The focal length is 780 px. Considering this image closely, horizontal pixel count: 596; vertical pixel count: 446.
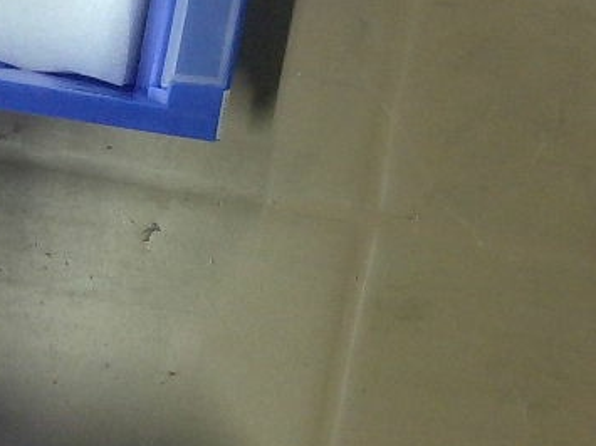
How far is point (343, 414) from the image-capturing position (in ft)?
1.452

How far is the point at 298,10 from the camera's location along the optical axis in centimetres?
40.9

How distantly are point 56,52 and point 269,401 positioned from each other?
0.720 feet

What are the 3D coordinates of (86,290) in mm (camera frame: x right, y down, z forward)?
(-117, 38, 437)

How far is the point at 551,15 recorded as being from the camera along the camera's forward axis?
0.405 metres

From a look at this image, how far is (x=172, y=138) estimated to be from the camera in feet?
1.387

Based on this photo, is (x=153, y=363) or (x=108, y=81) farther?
(x=153, y=363)

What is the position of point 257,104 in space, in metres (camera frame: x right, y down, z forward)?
(-0.021, -0.063, 0.418)

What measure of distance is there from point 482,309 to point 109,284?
20.8 centimetres

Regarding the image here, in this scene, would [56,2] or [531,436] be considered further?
[531,436]

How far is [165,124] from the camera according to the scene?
0.340 m

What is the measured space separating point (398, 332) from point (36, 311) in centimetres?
20.3

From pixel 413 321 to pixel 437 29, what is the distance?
16.0 centimetres

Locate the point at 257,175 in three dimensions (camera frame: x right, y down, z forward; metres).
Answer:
(-0.022, -0.026, 0.423)

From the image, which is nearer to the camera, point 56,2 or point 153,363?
point 56,2

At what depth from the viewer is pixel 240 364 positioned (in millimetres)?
440

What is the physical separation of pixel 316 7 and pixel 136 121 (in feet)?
0.418

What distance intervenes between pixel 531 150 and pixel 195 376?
225 mm

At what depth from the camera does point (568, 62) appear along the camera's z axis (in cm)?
40.8

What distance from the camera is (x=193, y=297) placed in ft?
1.428

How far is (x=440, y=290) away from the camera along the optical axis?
429 millimetres
